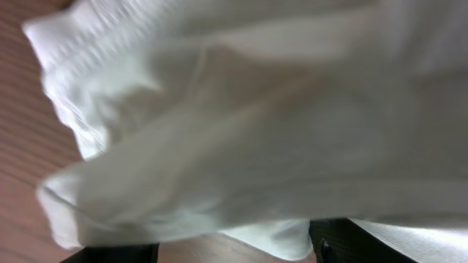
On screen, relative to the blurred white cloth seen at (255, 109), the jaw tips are lower.
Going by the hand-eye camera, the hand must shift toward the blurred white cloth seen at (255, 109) up.
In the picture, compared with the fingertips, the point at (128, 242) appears lower.
